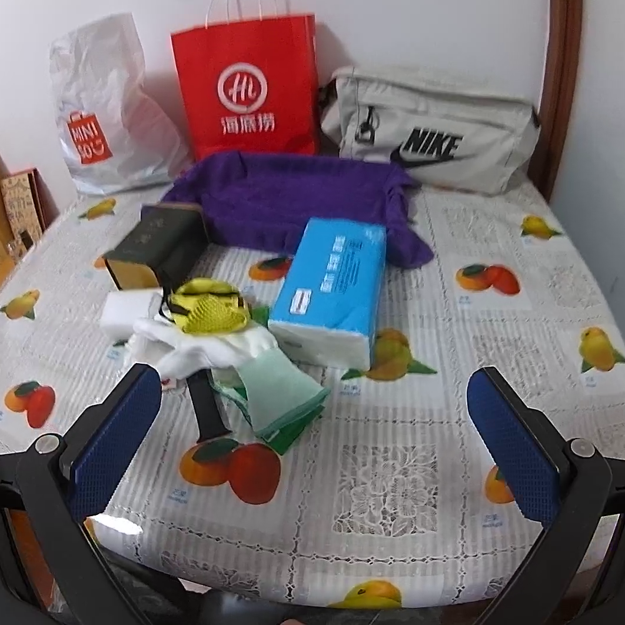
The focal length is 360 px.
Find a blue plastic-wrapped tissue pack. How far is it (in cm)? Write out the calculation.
Pixel: (333, 285)
Edges: (282, 285), (378, 300)
Size in the image = √((378 − 282)² + (300 − 285)²) = 97 px
True size ≈ 8.8 cm
Distance from the camera = focal length × true size ÷ size in the image = 360 × 8.8 ÷ 97 = 32.7 cm
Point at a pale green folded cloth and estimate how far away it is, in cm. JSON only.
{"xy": [282, 386], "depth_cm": 26.9}
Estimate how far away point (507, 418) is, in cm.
8.1
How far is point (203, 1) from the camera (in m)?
0.538
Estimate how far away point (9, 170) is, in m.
0.765
